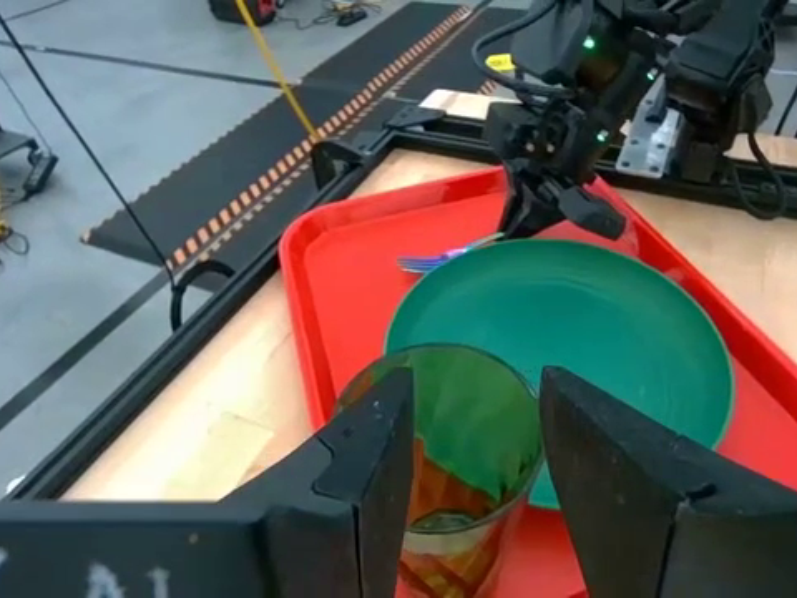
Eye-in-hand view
If pixel size alone were used to judge real size, would that method overestimate or underestimate the fork at 410,263 relative to the cup at 477,447? Answer: Underestimate
Would a depth camera at this viewpoint give the cup at 477,447 a lesser depth reading than the fork at 410,263? Answer: Yes
